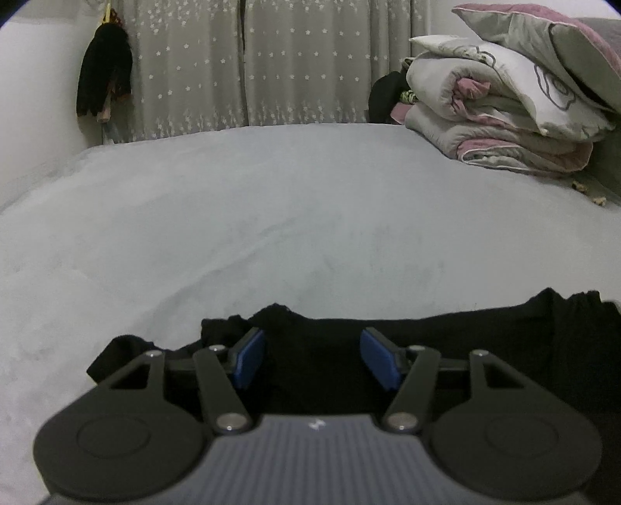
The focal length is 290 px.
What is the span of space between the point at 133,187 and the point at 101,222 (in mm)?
152

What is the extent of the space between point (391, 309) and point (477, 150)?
59.1 cm

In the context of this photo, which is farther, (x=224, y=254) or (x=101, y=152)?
(x=101, y=152)

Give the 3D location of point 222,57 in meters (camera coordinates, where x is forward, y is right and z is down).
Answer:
(1.588, -0.694, -1.510)

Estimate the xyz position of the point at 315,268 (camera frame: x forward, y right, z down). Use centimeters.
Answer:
(23.6, -0.2, 0.2)

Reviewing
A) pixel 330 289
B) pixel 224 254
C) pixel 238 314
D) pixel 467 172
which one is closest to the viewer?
pixel 238 314

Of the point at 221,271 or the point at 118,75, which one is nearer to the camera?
the point at 221,271

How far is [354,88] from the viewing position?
1.798 metres

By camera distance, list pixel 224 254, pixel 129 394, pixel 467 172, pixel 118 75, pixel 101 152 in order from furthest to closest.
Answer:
pixel 118 75
pixel 101 152
pixel 467 172
pixel 224 254
pixel 129 394

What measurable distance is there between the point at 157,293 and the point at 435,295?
220 millimetres

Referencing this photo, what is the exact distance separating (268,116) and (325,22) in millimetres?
857

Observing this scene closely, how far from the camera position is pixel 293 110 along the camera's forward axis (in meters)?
1.866

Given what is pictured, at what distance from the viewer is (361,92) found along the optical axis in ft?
5.945

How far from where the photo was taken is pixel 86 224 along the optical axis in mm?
325

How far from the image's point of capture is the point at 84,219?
0.341 metres

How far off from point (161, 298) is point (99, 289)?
0.077 meters

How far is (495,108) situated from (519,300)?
0.626 metres

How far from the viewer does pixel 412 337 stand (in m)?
0.164

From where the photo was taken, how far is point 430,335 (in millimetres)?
164

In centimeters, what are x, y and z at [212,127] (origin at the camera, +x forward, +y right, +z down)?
(187.0, -79.1, -103.4)

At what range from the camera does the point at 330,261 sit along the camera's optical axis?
0.803 feet

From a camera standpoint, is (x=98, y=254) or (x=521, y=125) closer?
(x=98, y=254)

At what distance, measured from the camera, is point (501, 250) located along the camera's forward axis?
0.260 m
